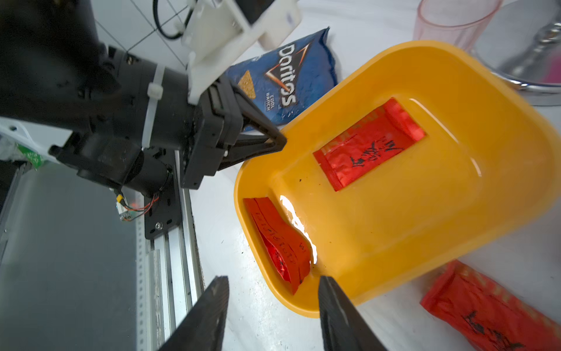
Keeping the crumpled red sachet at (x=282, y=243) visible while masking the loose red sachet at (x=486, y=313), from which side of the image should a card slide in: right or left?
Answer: Right.
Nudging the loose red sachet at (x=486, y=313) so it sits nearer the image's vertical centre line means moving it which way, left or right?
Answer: Left.
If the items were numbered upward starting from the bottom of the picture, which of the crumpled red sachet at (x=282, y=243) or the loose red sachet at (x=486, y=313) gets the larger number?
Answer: The crumpled red sachet.
